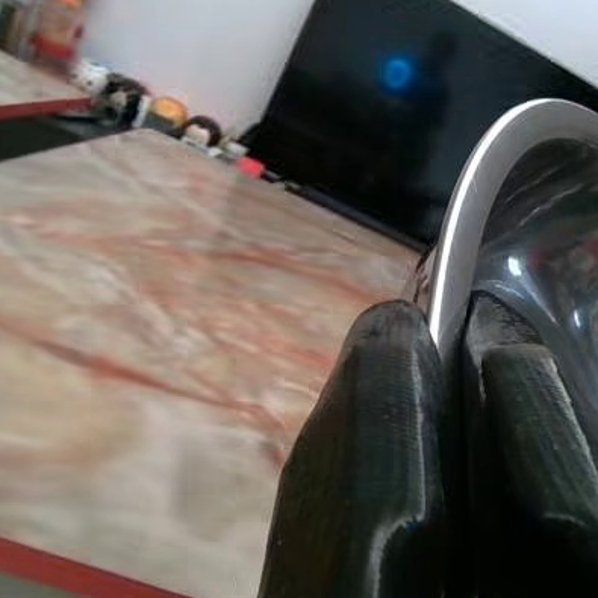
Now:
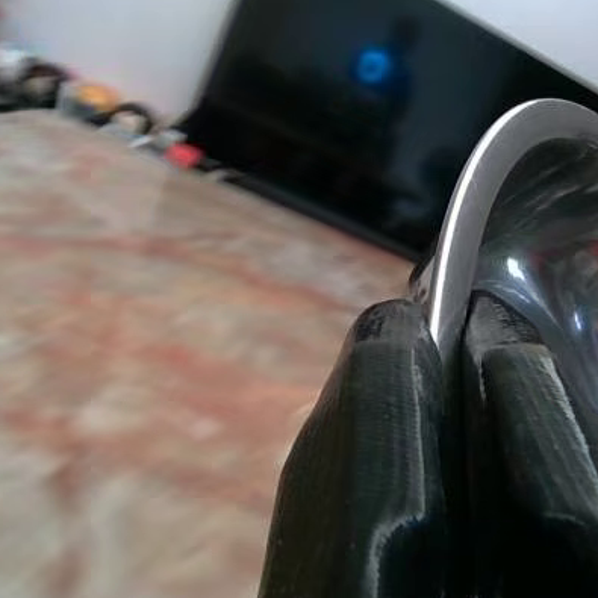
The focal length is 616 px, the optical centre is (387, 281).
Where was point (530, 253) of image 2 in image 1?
moved
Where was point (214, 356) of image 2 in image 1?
[320, 351]
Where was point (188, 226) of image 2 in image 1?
[275, 235]
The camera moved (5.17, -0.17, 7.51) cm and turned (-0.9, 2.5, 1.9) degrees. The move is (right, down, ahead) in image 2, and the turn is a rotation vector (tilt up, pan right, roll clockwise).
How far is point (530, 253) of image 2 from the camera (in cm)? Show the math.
Match in image 1: it moved, so can't triangulate
Depth by eye ≈ 17.3 cm
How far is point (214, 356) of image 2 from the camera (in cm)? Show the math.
Match in image 1: (320, 351)
Lens distortion: small
Corrected for the turn = (320, 351) rotated by (0.9, -2.5, -1.9) degrees = (295, 344)
Shift in x = 295 − 214 = 81 px
Pixels from centre = 295 − 387 = -92 px
Depth = (focal length × move right − pixels from centre × move ahead) / shift = (616 × 5.17 − (-92) × 7.51) / 81 = (3184.72 − (-690.92)) / 81 = 3875.64 / 81 = 47.8 cm
